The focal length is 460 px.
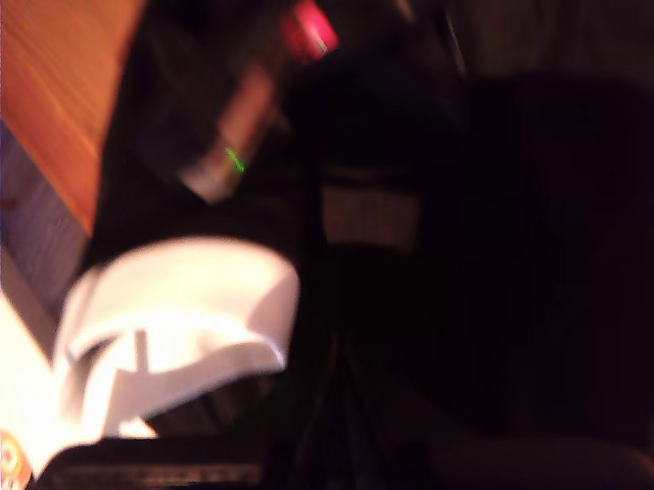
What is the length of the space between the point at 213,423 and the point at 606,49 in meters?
0.238

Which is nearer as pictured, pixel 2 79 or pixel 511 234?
pixel 511 234

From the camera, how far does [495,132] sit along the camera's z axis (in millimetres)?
175

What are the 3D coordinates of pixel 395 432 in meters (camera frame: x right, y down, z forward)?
(0.011, 0.032, 0.079)

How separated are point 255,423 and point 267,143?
0.502 ft

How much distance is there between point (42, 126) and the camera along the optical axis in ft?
0.951

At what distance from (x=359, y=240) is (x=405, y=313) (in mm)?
36

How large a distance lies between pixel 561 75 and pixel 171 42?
0.576 ft

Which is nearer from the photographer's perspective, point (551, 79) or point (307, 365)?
point (307, 365)

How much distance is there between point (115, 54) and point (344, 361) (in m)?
0.235

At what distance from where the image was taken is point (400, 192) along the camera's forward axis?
19.1 centimetres

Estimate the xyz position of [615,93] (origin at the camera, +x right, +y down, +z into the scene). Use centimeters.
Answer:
(9.5, -5.1, 15.7)

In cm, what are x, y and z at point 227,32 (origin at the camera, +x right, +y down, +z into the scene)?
(-4.9, -9.9, 21.6)

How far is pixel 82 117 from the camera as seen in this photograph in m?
0.274

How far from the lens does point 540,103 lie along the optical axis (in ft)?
0.549

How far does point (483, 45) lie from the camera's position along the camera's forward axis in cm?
17.3

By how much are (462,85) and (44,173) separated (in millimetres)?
255

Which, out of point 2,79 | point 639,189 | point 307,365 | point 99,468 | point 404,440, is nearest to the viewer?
point 99,468

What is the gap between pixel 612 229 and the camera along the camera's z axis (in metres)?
0.160

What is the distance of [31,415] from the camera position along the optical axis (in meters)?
0.286

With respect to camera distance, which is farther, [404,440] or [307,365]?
[307,365]

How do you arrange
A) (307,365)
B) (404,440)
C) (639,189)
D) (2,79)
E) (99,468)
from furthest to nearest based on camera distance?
(2,79) → (639,189) → (307,365) → (404,440) → (99,468)

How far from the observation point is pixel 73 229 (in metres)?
0.282
